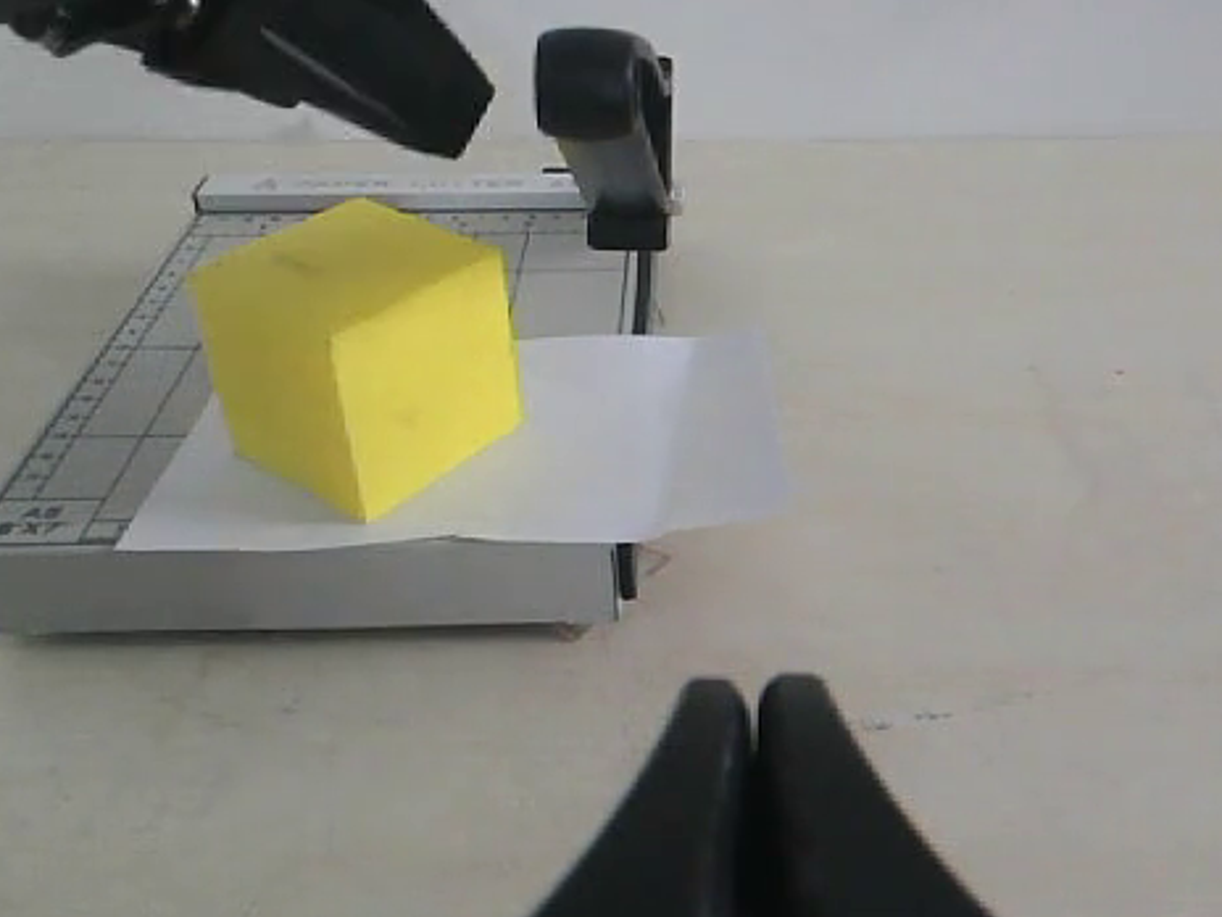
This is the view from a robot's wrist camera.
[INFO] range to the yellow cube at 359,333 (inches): 13.3
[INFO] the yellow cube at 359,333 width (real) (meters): 0.090
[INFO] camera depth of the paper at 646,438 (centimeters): 39.7
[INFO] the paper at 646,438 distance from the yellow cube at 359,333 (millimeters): 96
